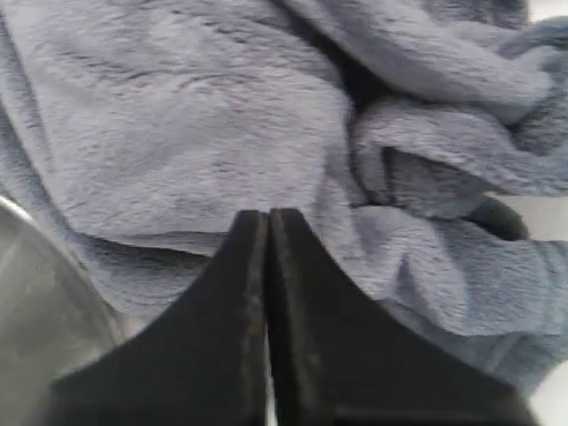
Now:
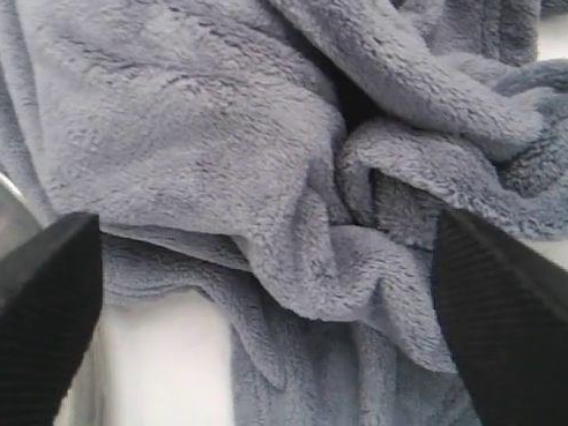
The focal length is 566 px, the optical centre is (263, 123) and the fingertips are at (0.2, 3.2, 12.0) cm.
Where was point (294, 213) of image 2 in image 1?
[317, 200]
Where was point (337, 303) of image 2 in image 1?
[367, 282]
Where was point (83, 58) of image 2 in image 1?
[89, 73]
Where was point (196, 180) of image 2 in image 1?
[216, 181]
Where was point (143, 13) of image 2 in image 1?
[145, 19]
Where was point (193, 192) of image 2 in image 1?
[213, 193]
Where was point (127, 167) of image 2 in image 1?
[144, 177]
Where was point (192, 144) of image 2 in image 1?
[208, 146]
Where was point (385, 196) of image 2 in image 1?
[400, 173]
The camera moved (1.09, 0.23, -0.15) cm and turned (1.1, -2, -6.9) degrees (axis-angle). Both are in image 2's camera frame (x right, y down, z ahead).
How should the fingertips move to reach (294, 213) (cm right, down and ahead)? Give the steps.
Match in image 1: (317, 200)
Lens distortion: small
Without the rotation = (317, 200) rotated by (-1.1, 2, 6.9) degrees = (327, 219)
Disparity in x = 327 - 294 = 33 px
Pixels from centre = 327 - 263 = 64 px
Depth = (focal length * move right - pixels from centre * move ahead) / disparity = (566 * 1.09 - 64 * (-0.15)) / 33 = (616.94 - (-9.6)) / 33 = 626.54 / 33 = 19.0 cm
Right of the camera = (x - centre x) * depth / focal length = (294 - 263) * 19.0 / 566 = 1.0 cm
Down from the camera = (y - centre y) * depth / focal length = (213 - 123) * 19.0 / 566 = 3.0 cm
From the fingertips = (right, down, depth) - fingertips = (1.0, 3.0, 19.0) - (0.2, 3.2, 12.0) = (0.8, -0.2, 7.0) cm
Between the fingers? no
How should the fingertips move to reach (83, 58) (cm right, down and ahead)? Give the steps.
Match in image 1: (89, 73)
Lens distortion: small
Without the rotation = (89, 73) rotated by (-1.1, 2, 6.9) degrees = (117, 65)
Disparity in x = 117 - 83 = 34 px
Pixels from centre = 117 - 263 = -146 px
Depth = (focal length * move right - pixels from centre * move ahead) / disparity = (566 * 1.09 - (-146) * (-0.15)) / 34 = (616.94 - 21.9) / 34 = 595.04 / 34 = 17.5 cm
Right of the camera = (x - centre x) * depth / focal length = (83 - 263) * 17.5 / 566 = -5.6 cm
Down from the camera = (y - centre y) * depth / focal length = (58 - 123) * 17.5 / 566 = -2.0 cm
From the fingertips = (right, down, depth) - fingertips = (-5.6, -2.0, 17.5) - (0.2, 3.2, 12.0) = (-5.8, -5.2, 5.5) cm
Between the fingers? no
